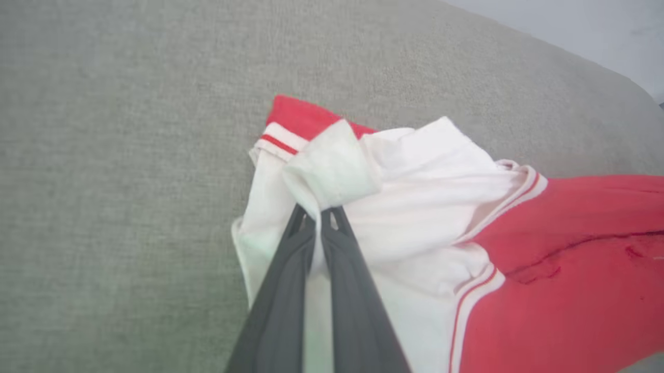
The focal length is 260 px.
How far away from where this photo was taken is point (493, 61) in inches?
10.62

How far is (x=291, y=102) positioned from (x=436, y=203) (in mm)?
112

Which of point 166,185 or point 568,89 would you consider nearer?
point 166,185

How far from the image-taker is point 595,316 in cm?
17.4

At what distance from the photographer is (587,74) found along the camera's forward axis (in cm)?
34.5

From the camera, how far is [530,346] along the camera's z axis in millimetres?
152

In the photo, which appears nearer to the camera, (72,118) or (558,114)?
(72,118)

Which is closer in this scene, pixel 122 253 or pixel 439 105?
pixel 122 253

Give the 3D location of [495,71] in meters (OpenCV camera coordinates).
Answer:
(0.172, -0.111, 0.260)

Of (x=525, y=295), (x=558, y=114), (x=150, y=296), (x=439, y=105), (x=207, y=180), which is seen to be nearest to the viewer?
(x=150, y=296)

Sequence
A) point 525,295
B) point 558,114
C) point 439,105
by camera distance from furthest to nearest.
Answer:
1. point 558,114
2. point 439,105
3. point 525,295

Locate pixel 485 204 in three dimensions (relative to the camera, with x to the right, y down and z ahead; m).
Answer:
(0.104, 0.019, 0.170)

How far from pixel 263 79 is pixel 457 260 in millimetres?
172

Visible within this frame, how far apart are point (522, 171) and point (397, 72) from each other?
12.3 centimetres

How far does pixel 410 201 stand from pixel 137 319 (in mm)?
146

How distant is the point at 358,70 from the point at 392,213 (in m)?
0.121

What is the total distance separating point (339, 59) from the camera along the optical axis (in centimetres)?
20.2

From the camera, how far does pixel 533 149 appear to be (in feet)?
0.737

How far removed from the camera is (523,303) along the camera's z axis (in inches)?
6.32

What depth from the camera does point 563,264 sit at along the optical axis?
0.183 m

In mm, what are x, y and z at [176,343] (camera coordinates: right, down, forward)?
(-67, 73, 108)

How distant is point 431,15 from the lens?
0.905 ft

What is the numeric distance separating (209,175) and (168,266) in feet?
0.159
